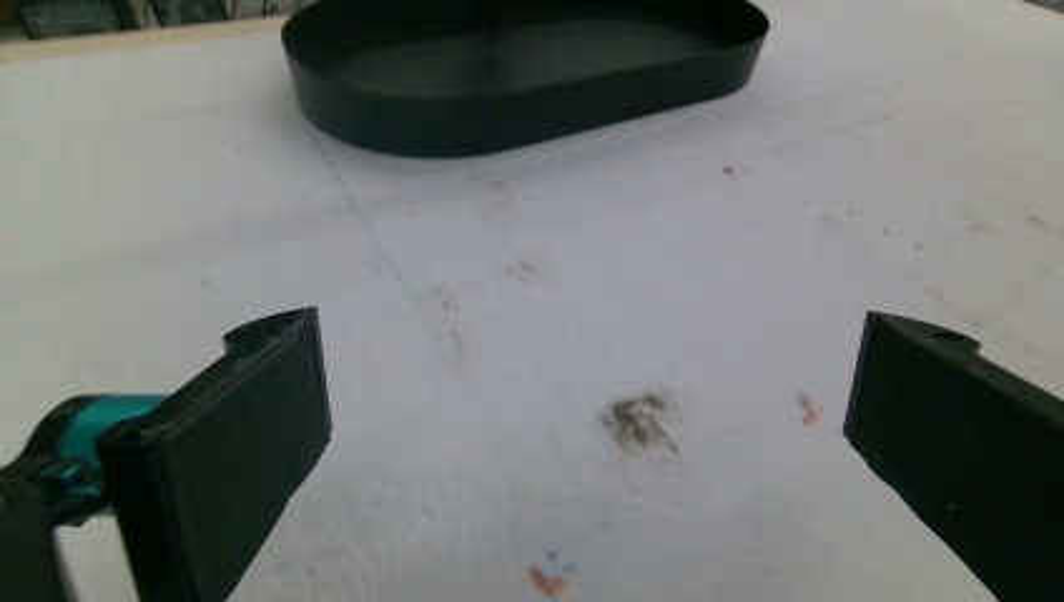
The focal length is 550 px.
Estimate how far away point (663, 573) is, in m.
0.135
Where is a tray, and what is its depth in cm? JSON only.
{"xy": [503, 106], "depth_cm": 24.6}
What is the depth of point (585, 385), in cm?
17.4
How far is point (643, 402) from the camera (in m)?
0.170
